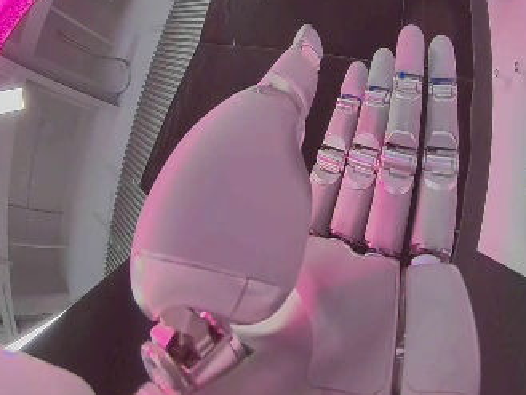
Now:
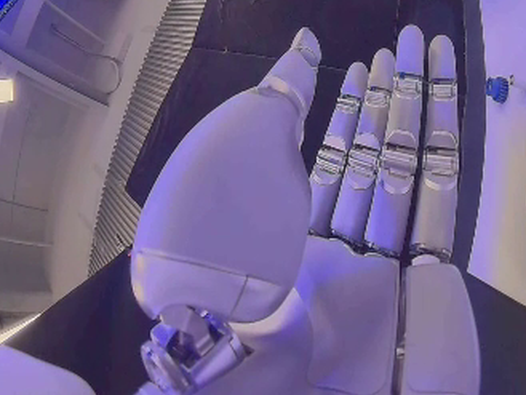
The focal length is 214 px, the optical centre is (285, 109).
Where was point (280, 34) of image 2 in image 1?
[286, 26]
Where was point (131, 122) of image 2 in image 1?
[143, 120]
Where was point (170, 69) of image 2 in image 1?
[178, 66]
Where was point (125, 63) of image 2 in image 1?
[133, 62]
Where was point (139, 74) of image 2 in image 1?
[148, 73]
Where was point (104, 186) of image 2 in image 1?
[118, 185]
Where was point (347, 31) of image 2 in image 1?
[354, 19]
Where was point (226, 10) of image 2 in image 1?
[232, 4]
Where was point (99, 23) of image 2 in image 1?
[106, 25]
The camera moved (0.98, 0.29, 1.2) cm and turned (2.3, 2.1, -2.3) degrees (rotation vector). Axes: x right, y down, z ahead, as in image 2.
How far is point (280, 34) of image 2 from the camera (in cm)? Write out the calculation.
Same point in image 1: (286, 26)
Lens distortion: too large to triangulate
Depth ~ 88.9 cm
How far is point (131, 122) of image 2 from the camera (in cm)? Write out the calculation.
Same point in image 1: (143, 120)
Lens distortion: too large to triangulate
Depth ~ 119.2 cm
